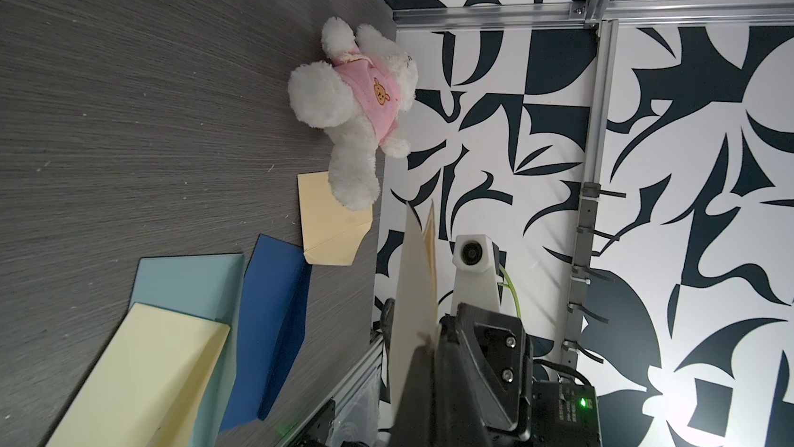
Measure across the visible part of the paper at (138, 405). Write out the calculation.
Actual size ~ 11.1 cm
Opposite edges: (82, 386), (193, 425)
Apparent size = sqrt((193 - 82)**2 + (425 - 386)**2) = 118 px
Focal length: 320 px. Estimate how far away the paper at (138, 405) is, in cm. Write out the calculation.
Distance from the camera = focal length * actual size / apparent size = 320 * 11.1 / 118 = 30.1 cm
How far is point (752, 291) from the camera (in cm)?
58.8
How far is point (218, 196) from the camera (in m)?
0.353
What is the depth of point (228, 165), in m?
0.361
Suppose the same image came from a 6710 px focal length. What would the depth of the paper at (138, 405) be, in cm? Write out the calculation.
Distance from the camera = focal length * actual size / apparent size = 6710 * 11.1 / 118 = 631.2 cm
